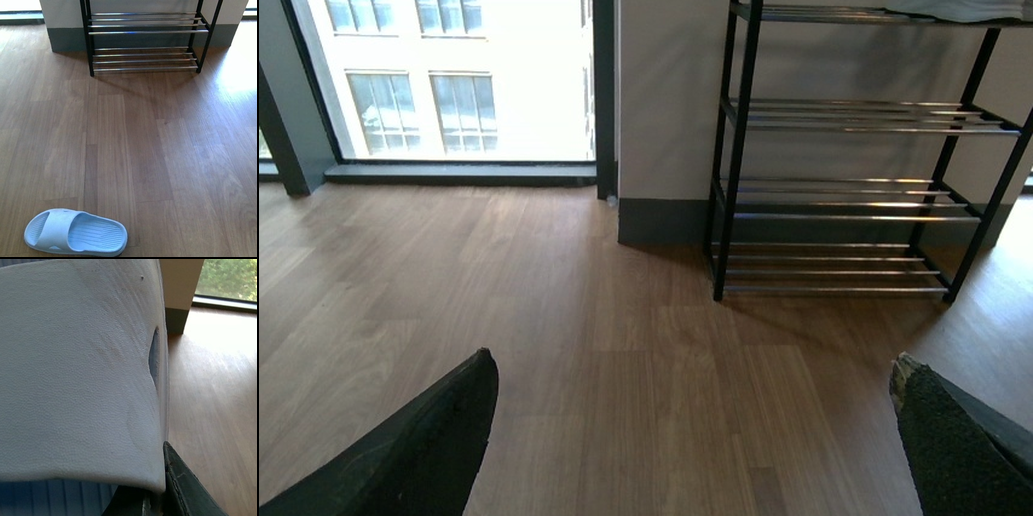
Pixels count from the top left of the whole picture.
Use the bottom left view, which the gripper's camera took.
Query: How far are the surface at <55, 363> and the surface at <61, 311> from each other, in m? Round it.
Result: approximately 0.02 metres
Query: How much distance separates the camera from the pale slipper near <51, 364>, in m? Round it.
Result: approximately 0.07 metres
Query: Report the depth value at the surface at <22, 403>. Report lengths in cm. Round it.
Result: approximately 7 centimetres
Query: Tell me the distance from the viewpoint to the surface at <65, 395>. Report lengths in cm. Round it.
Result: approximately 7 centimetres
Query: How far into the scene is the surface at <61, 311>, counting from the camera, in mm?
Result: approximately 79 millimetres
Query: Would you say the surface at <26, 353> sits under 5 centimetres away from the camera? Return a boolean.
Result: false
